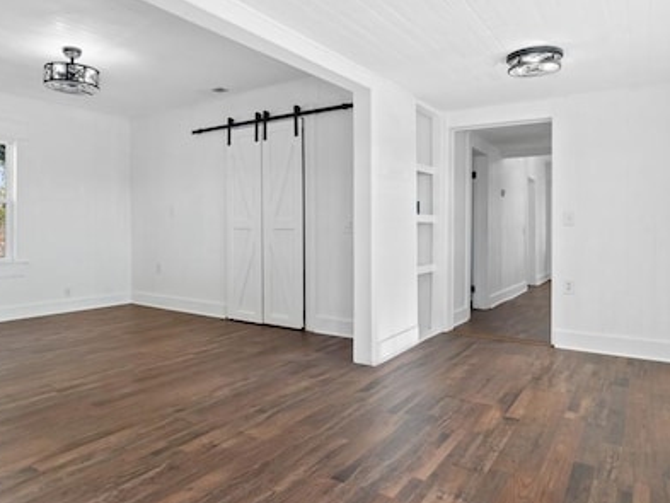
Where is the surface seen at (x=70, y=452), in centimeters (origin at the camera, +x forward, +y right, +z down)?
(259, -140, 106)

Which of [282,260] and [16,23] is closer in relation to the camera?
[16,23]

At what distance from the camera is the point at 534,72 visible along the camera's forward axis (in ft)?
13.1

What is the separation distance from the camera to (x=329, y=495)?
2.32 meters

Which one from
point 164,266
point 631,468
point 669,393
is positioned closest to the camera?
point 631,468

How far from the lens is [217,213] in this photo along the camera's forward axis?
257 inches

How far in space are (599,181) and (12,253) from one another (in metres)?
6.61

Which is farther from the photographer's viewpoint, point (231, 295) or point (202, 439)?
point (231, 295)

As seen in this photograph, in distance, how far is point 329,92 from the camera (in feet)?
18.0

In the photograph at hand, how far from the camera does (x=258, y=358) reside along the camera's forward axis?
14.9 ft

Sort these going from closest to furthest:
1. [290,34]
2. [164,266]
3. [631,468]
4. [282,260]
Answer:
[631,468] → [290,34] → [282,260] → [164,266]

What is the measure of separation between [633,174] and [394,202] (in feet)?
7.15

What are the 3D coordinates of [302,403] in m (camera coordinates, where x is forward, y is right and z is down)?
(3.45, -0.23, 1.00)

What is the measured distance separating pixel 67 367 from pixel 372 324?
2595 mm

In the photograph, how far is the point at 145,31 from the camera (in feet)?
12.6

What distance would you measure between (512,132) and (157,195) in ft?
16.5

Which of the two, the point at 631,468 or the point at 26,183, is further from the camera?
the point at 26,183

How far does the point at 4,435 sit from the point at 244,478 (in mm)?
1482

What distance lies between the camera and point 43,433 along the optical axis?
2.80m

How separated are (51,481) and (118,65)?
3858mm

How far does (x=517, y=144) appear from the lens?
836 centimetres

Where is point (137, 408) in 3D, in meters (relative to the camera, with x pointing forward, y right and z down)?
(3.25, -1.30, 1.02)

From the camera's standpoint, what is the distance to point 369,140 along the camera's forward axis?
14.4 feet
